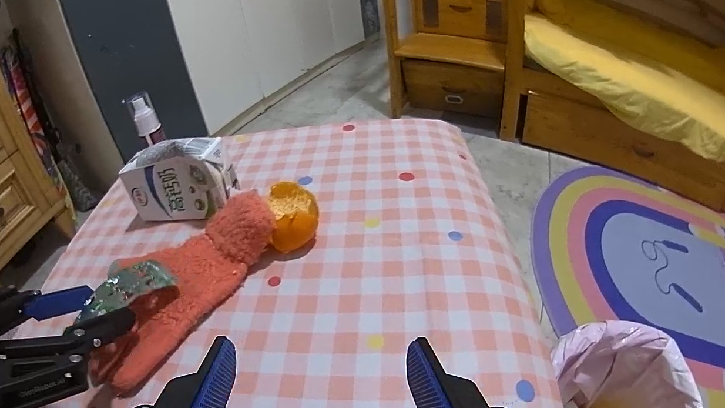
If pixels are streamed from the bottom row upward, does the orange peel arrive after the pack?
yes
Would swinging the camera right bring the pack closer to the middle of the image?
no
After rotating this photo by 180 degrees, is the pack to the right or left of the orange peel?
right
